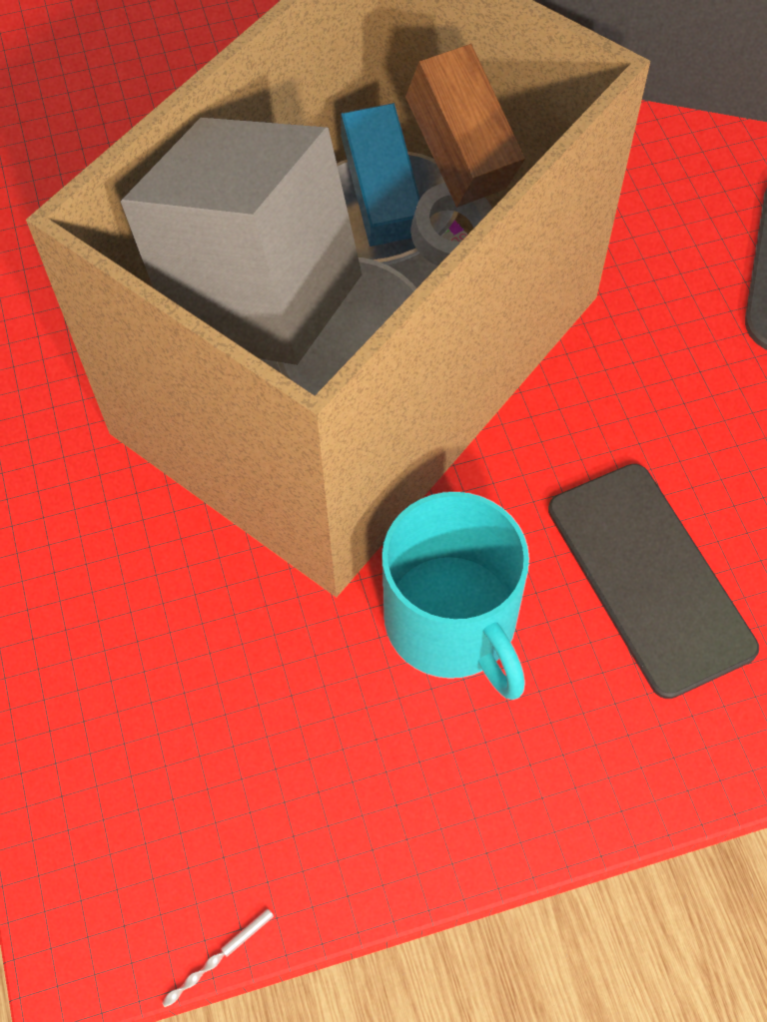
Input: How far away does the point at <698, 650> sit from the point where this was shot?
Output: about 30.6 in
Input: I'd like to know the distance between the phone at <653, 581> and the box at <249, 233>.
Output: about 13.4 in
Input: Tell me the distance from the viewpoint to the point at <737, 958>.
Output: about 55.0 in
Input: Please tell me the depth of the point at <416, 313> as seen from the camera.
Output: about 25.4 in
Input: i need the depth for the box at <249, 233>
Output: about 25.5 in
